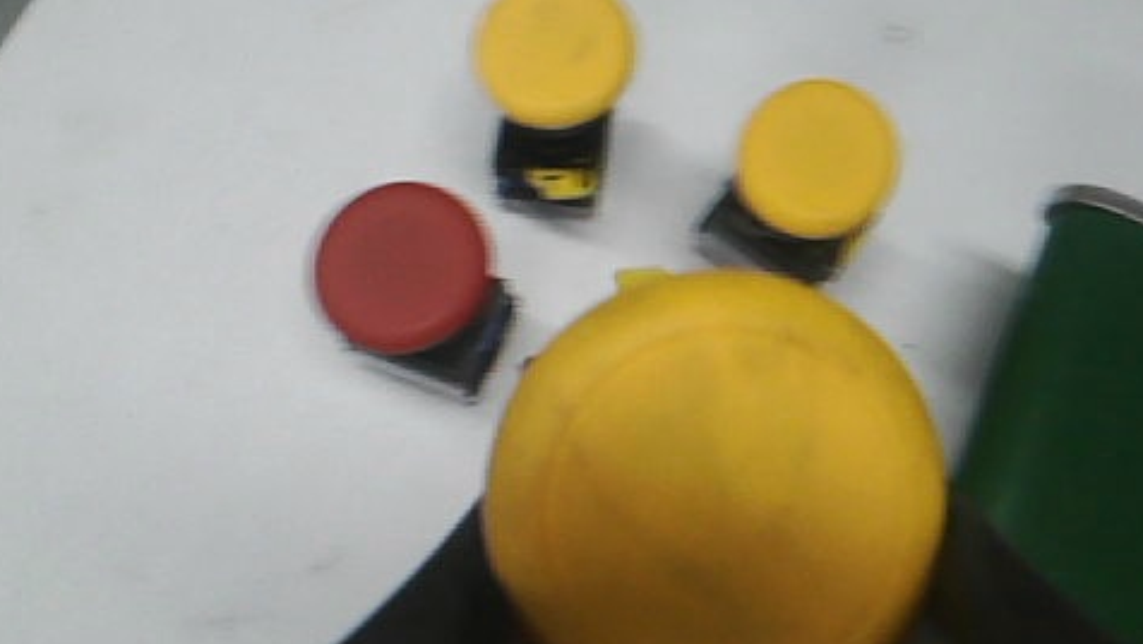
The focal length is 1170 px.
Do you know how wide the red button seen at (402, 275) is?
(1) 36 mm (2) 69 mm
(1)

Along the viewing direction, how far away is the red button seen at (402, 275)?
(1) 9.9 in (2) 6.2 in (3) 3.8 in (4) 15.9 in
(1)

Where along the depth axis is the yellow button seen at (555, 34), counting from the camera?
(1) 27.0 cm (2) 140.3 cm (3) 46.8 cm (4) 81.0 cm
(1)

